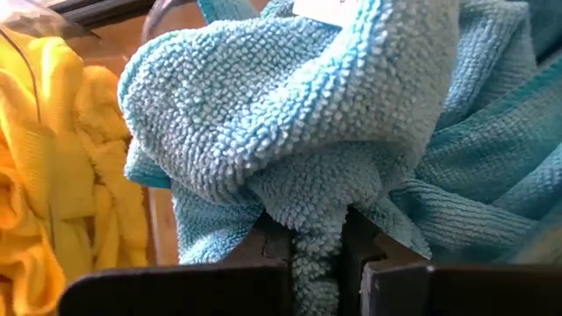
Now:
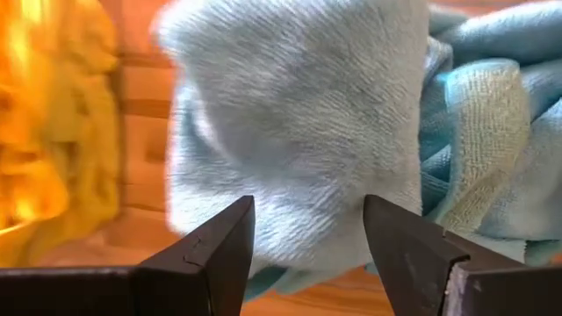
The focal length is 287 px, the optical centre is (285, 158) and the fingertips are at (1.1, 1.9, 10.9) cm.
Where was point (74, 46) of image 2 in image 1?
[84, 117]
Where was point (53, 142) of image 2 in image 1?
[64, 220]
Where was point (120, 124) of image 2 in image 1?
[143, 187]
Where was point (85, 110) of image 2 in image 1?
[101, 180]
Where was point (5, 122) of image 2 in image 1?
[4, 205]
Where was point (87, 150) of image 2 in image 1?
[106, 223]
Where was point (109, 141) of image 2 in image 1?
[134, 208]
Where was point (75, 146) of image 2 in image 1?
[93, 220]
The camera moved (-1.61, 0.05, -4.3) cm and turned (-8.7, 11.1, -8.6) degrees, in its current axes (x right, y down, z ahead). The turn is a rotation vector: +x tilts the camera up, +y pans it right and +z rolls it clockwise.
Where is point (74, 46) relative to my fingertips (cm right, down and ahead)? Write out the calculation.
In image 1: (84, 117)
Lens distortion: small
With the camera's turn undone = (84, 117) rotated by (8.7, -11.1, 8.6) degrees = (-12, 17)
Disparity in x = -12 - 74 = -86 px
Pixels from centre = -12 - 285 = -297 px
Depth = (focal length × move right - pixels from centre × move ahead) / disparity = (287 × (-1.61) - (-297) × (-4.3)) / (-86) = (-462.07 - 1277.1) / (-86) = -1739.17 / (-86) = 20.2 cm
Right of the camera ≈ -15.1 cm
Down from the camera ≈ -8.0 cm
From the fingertips = (right, down, depth) - fingertips = (-15.1, -8.0, 20.2) - (1.1, 1.9, 10.9) = (-16.2, -9.9, 9.3) cm
Between the fingers? no
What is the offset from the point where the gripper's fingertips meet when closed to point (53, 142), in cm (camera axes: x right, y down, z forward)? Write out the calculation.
In image 1: (64, 220)
Lens distortion: small
With the camera's turn undone = (64, 220) rotated by (8.7, -11.1, 8.6) degrees = (-42, 139)
Disparity in x = -42 - 53 = -95 px
Pixels from centre = -42 - 285 = -327 px
Depth = (focal length × move right - pixels from centre × move ahead) / disparity = (287 × (-1.61) - (-327) × (-4.3)) / (-95) = (-462.07 - 1406.1) / (-95) = -1868.17 / (-95) = 19.7 cm
Right of the camera ≈ -16.2 cm
Down from the camera ≈ -1.1 cm
From the fingertips = (right, down, depth) - fingertips = (-16.2, -1.1, 19.7) - (1.1, 1.9, 10.9) = (-17.3, -3.0, 8.8) cm
Between the fingers? no
